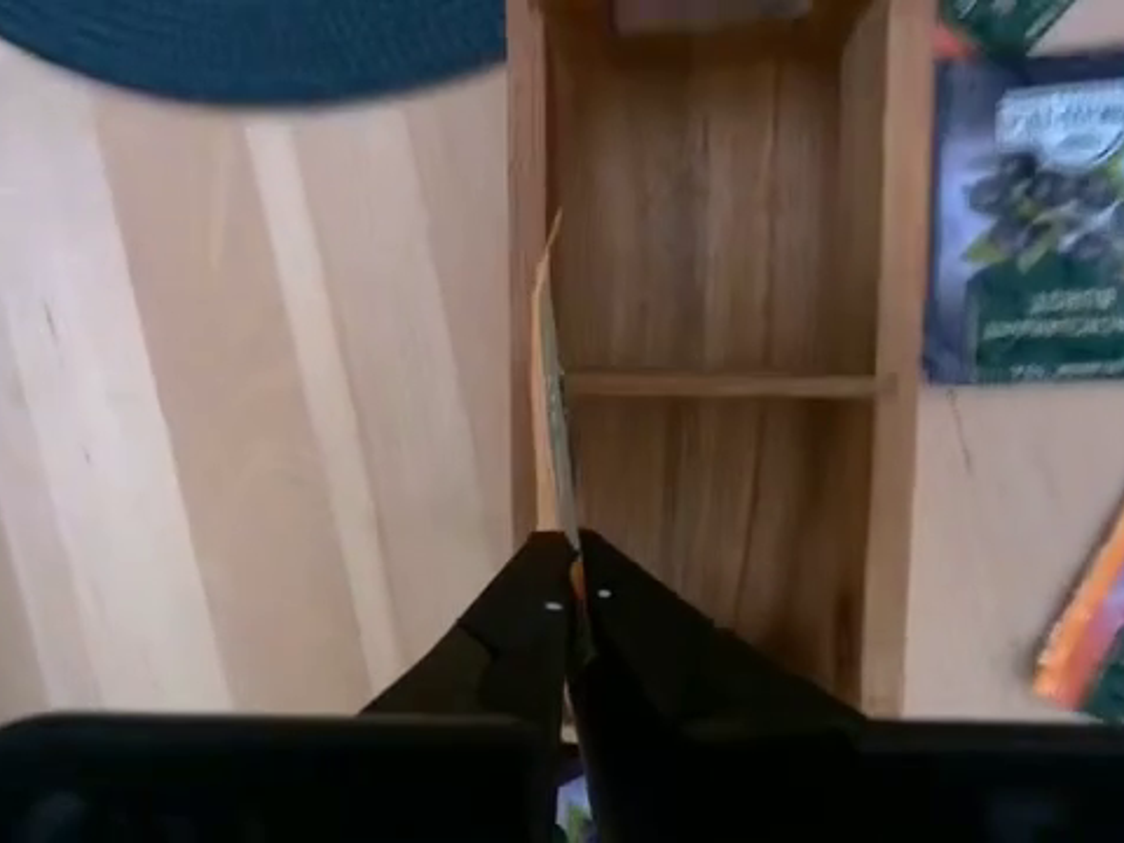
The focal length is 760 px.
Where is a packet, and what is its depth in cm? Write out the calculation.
Position in the image: (1080, 136)
Edge pixels: (1075, 378), (1082, 55)
Apparent span = √((1082 - 1075)² + (378 - 55)²) = 323 px
Actual span ≈ 7.3 cm
Depth = focal length × actual span / apparent span = 760 × 7.3 / 323 = 17.2 cm
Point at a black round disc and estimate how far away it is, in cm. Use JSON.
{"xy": [211, 50], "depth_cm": 21.2}
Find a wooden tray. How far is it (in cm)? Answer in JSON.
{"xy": [720, 148], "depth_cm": 18.3}
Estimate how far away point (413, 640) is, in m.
0.222
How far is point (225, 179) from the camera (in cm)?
21.7
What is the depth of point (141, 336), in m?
0.228
